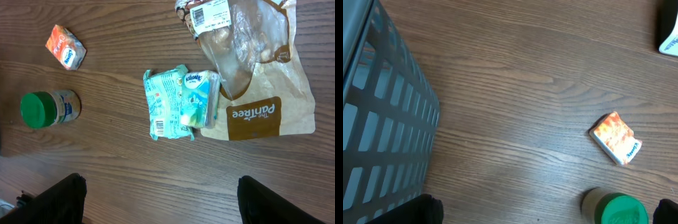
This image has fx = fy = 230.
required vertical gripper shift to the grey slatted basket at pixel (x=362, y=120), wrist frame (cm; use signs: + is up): 1.5
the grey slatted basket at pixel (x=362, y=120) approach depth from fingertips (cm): 5.5
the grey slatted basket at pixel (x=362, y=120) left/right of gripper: left
